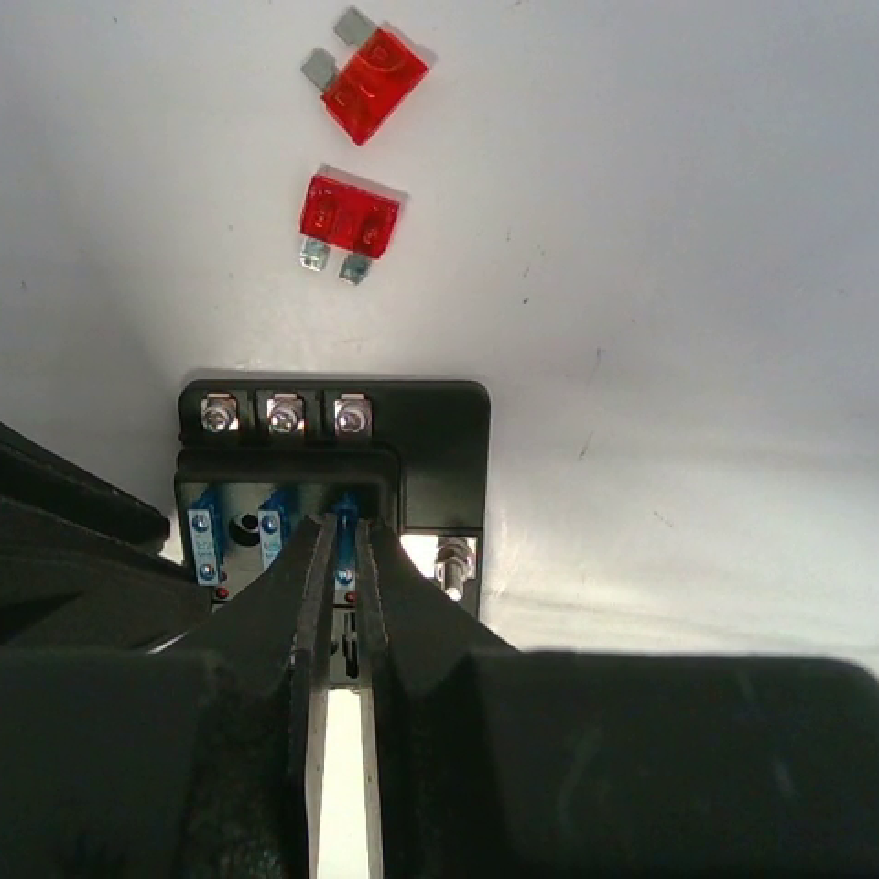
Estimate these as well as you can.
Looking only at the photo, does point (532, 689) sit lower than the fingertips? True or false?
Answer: True.
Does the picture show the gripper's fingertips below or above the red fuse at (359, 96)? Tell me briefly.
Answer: In the picture, the gripper's fingertips are below the red fuse at (359, 96).
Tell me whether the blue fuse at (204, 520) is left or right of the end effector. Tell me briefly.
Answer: Relative to my fingers, the blue fuse at (204, 520) is on my left.
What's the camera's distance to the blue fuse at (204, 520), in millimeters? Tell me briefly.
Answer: Looking through the camera, the blue fuse at (204, 520) is about 154 mm away.
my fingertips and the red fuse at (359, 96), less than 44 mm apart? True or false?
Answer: false
